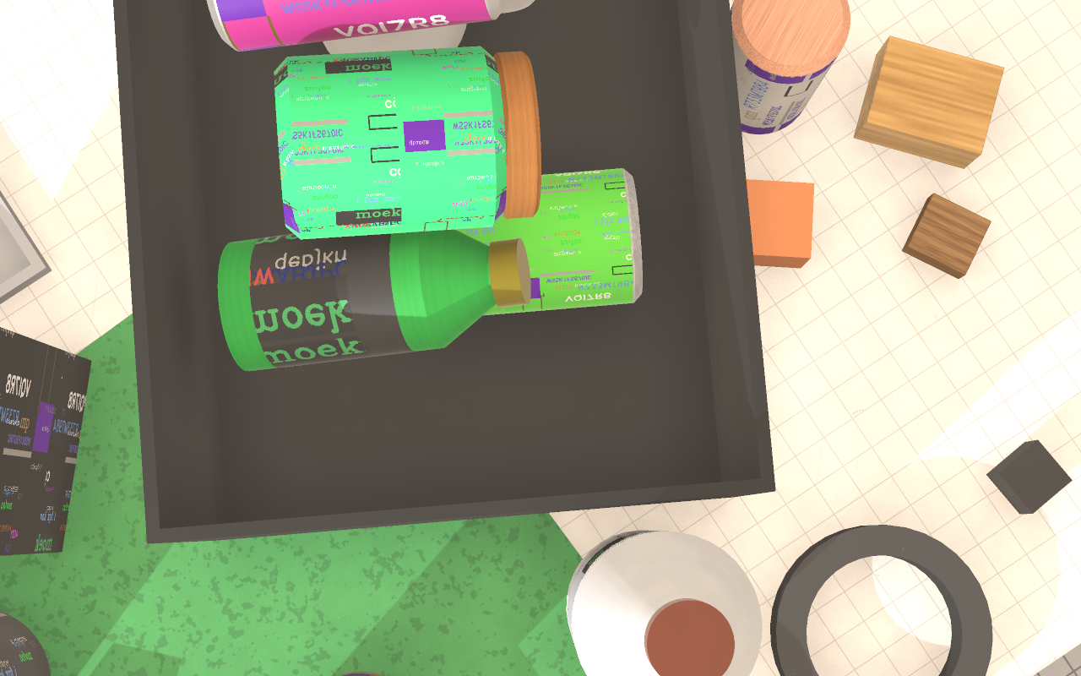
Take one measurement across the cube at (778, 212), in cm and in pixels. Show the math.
Real size ~ 4.2 cm
Endpoints: (776, 266), (780, 181)
Size in pixels = sqrt((780 - 776)**2 + (266 - 181)**2) = 85 px
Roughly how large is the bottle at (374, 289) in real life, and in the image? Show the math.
Real size ~ 13.9 cm
Endpoints: (220, 308), (528, 271)
Size in pixels = sqrt((528 - 220)**2 + (308 - 271)**2) = 310 px
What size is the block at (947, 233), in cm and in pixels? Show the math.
Real size ~ 3.3 cm
Endpoints: (932, 266), (961, 206)
Size in pixels = sqrt((961 - 932)**2 + (266 - 206)**2) = 67 px
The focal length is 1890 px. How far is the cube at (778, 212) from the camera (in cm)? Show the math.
Depth = focal length * real size / size in pixels = 1890 * 4.2 / 85 = 93.4 cm
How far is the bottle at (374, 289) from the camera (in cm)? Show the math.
Depth = focal length * real size / size in pixels = 1890 * 13.9 / 310 = 84.7 cm
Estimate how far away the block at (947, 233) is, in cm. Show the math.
Depth = focal length * real size / size in pixels = 1890 * 3.3 / 67 = 93.1 cm
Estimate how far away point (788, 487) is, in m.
0.953
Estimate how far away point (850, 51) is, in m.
0.975
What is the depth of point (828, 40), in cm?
83.9
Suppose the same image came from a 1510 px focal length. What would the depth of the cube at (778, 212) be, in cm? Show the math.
Depth = focal length * real size / size in pixels = 1510 * 4.2 / 85 = 74.6 cm
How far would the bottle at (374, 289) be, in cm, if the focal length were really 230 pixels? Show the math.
Depth = focal length * real size / size in pixels = 230 * 13.9 / 310 = 10.3 cm
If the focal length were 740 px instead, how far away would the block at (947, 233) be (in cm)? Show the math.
Depth = focal length * real size / size in pixels = 740 * 3.3 / 67 = 36.4 cm
